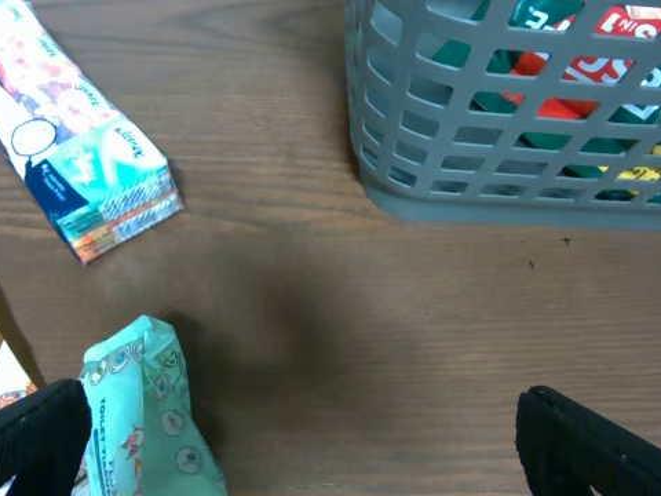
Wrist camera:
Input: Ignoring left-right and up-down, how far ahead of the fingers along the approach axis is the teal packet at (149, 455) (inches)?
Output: Roughly 2.3 inches.
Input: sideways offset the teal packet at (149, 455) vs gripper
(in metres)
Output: That's 0.063 metres left.
